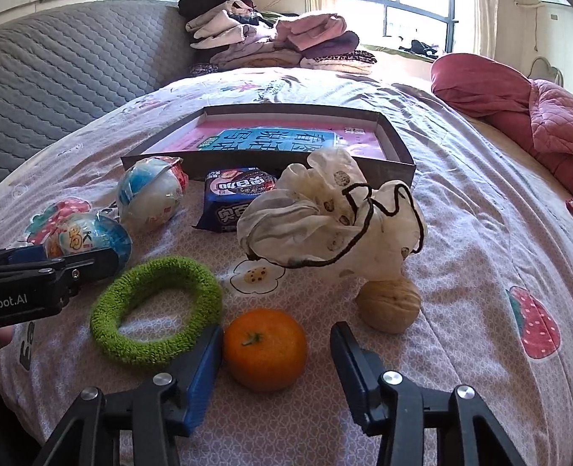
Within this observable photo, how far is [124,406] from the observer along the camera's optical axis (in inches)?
2.13

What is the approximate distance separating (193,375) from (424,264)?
0.153 m

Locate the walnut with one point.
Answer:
(389, 306)

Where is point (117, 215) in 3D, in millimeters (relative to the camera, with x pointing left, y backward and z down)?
(151, -198, -19)

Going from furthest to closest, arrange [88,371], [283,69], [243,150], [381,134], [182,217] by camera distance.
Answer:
[283,69], [381,134], [243,150], [182,217], [88,371]

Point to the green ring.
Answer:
(157,310)

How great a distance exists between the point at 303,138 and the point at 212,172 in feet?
0.556

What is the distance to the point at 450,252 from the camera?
16.2cm

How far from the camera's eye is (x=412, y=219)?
12.1cm

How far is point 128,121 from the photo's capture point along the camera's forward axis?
1.623 feet

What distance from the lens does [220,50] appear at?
1121mm

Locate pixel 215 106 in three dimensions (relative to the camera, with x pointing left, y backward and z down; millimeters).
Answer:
(121, -406, -225)

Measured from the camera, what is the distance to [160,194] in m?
0.163

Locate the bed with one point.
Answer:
(471, 262)

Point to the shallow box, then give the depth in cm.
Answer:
(395, 152), 27.1 cm

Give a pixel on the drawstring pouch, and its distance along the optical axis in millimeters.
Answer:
(323,224), 114 millimeters

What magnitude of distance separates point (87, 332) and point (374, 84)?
89.6cm

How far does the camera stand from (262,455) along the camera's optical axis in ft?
0.252

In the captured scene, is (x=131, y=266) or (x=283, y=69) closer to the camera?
(x=131, y=266)

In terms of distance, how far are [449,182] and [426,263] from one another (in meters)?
0.143

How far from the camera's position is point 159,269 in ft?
0.452

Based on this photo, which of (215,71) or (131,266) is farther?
(215,71)
